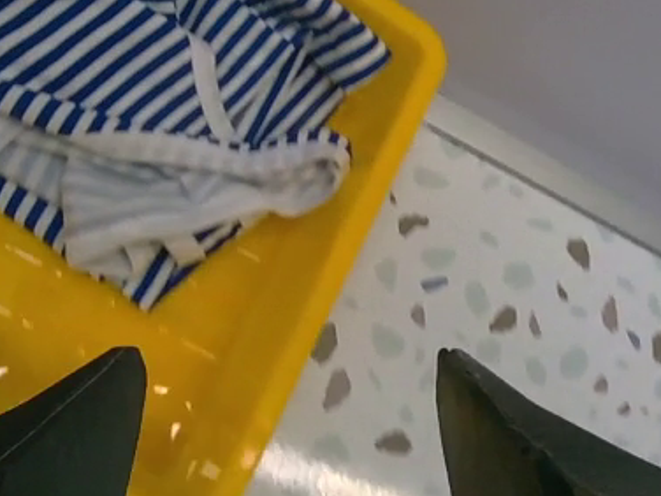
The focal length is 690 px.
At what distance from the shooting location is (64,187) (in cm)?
28.8

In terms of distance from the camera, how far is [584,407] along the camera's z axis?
37.9 centimetres

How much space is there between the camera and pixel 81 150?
29.0cm

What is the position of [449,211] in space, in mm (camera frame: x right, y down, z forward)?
(65, -20, 375)

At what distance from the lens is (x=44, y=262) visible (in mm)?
294

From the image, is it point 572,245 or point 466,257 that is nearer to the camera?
point 466,257

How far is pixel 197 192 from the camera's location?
0.298m

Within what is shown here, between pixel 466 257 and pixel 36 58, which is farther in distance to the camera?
pixel 466 257

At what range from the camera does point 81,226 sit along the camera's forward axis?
284 mm

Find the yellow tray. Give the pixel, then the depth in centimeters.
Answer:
(18, 335), 28.5 centimeters

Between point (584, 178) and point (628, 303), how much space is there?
0.257 feet

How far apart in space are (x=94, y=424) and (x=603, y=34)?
0.283 metres

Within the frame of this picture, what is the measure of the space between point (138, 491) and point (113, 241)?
0.102m

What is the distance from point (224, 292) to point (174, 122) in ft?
0.264

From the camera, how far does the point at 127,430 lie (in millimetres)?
135

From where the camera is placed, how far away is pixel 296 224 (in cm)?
32.2

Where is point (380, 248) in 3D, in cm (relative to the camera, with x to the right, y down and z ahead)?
(2.6, 0.1, 35.6)

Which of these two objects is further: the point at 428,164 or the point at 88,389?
the point at 428,164
